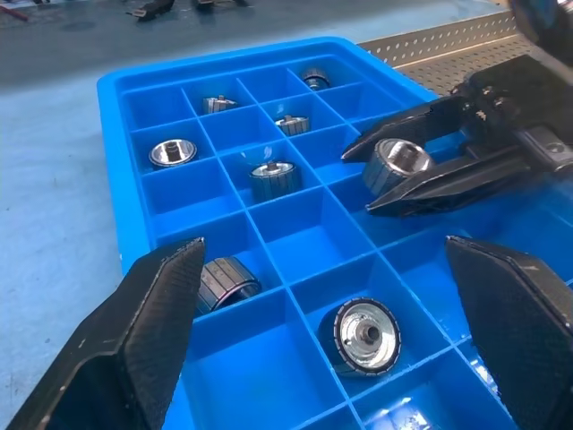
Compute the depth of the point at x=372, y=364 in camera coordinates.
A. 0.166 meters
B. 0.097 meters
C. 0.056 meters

A

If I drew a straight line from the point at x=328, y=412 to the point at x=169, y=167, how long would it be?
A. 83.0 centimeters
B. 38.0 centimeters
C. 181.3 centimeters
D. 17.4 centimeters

D

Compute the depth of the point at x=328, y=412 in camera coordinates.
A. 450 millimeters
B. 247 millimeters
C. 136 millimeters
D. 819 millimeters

C

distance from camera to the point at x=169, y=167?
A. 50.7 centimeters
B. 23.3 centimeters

B

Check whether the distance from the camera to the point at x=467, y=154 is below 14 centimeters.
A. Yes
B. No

B

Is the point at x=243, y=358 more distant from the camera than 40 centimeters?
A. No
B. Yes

A

